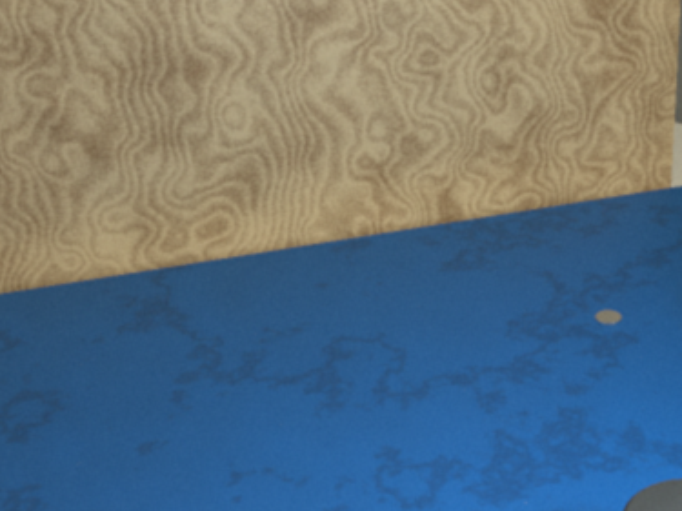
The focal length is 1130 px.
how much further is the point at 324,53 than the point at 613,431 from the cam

0.36 metres

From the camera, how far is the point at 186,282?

1.18 metres

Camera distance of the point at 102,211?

1.26 metres

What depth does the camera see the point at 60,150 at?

1.22 metres

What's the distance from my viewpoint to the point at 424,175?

1.31 metres

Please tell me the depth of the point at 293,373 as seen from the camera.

1.00 metres

